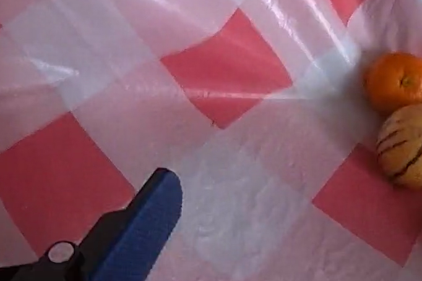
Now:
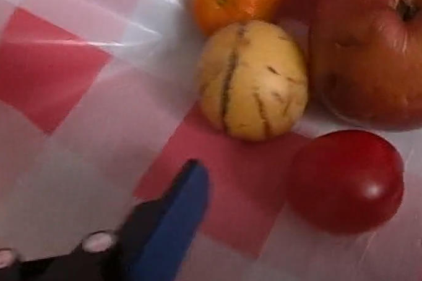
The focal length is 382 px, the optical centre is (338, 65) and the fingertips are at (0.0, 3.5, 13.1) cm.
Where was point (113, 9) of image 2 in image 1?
[308, 48]
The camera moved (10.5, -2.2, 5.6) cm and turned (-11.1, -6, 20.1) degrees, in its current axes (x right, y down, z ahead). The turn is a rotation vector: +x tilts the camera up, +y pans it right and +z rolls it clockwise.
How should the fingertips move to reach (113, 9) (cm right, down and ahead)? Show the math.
Same point in image 1: (308, 48)
Lens distortion: too large to triangulate
Estimated depth ≈ 16.2 cm
Right of the camera ≈ -11.0 cm
Down from the camera ≈ -2.7 cm
From the fingertips = (right, down, depth) − fingertips = (-11.0, -2.7, 16.2) − (0.0, 3.5, 13.1) = (-11.0, -6.2, 3.1) cm
Would closing now pinch that exact spot? no
